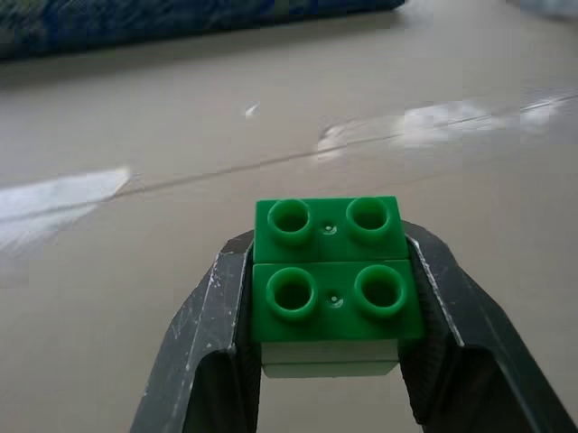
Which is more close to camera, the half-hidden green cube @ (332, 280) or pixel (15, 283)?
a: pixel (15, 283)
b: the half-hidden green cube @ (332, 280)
b
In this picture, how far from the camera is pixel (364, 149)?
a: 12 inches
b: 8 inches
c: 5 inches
b
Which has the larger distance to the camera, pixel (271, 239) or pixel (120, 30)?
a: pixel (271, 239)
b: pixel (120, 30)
b
